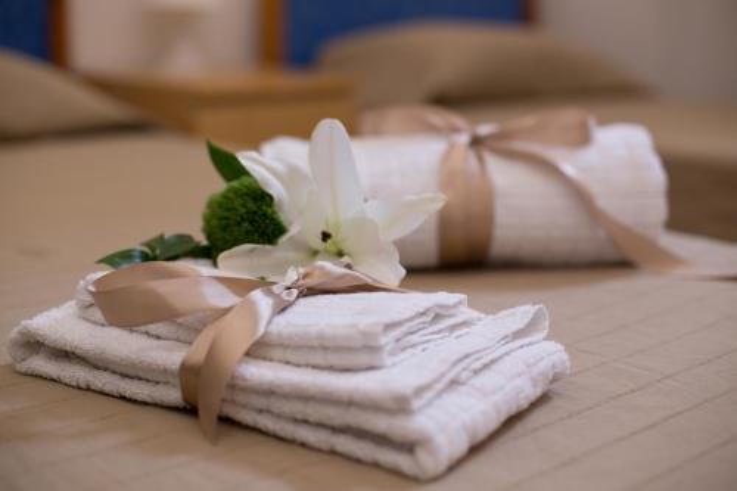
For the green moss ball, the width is 6 cm.
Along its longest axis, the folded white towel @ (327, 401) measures 35 cm.
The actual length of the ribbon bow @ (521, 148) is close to 37 cm.
